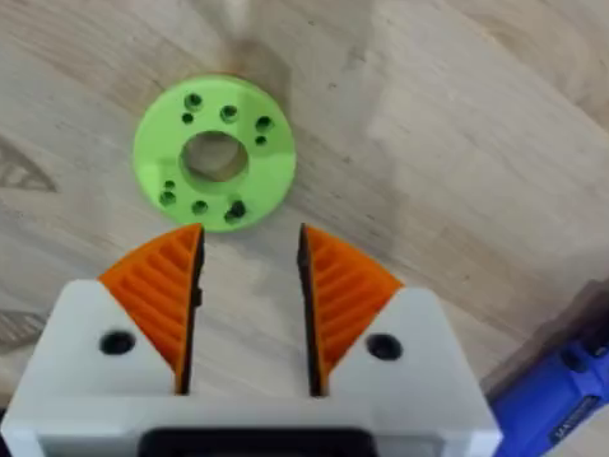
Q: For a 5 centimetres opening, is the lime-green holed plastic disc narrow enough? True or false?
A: False
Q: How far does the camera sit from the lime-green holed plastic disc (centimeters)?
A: About 23.7 centimetres
